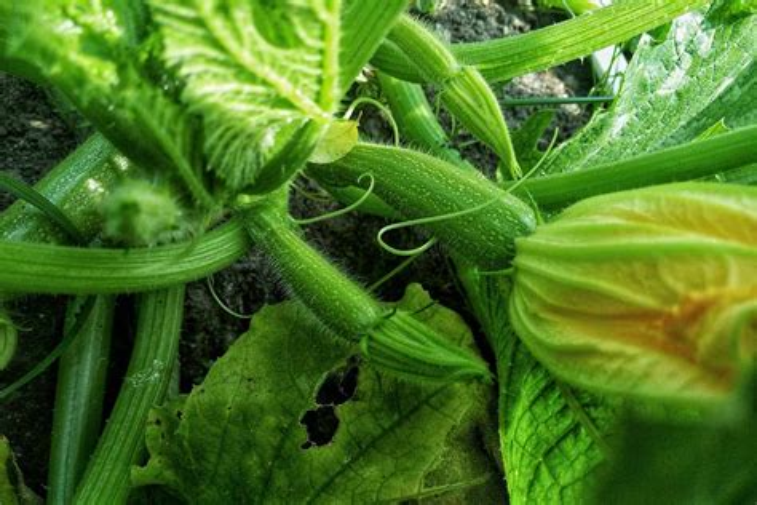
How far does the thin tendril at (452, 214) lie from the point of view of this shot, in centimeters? Roughly 61.5 centimeters from the viewpoint.
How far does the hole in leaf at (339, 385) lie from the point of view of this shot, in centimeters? Roughly 69.4 centimeters from the viewpoint.
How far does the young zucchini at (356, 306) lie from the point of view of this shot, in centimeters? Roughly 60.5 centimeters from the viewpoint.
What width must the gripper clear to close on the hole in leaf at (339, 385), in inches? Best guess: 0.5 inches.
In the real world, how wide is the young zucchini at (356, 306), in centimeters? I'd put it at 1.8 centimeters.
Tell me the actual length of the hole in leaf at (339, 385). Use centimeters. It's about 2.2 centimeters long.
